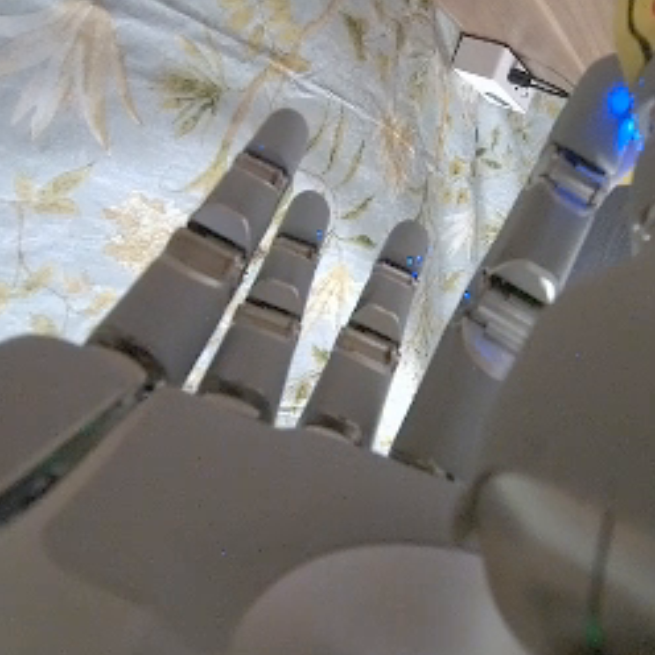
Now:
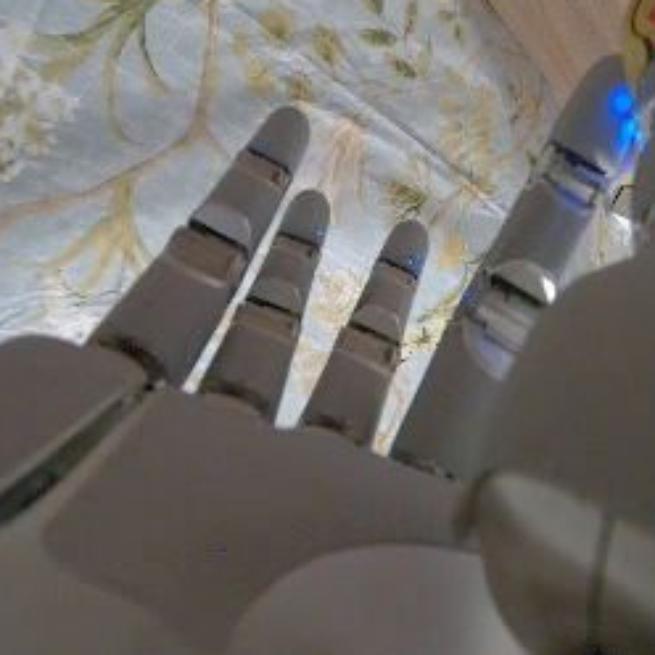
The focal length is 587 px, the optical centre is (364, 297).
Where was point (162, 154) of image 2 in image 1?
out of view
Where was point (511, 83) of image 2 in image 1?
out of view
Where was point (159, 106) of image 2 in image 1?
out of view
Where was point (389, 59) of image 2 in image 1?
out of view
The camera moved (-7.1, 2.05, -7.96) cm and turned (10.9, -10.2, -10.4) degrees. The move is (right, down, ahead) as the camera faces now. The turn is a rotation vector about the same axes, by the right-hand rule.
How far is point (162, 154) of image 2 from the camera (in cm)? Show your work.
Match in image 1: out of view, so can't triangulate
Depth by eye ≈ 48.1 cm
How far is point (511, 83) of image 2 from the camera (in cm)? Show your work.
Match in image 1: out of view, so can't triangulate
Depth by eye ≈ 64.7 cm
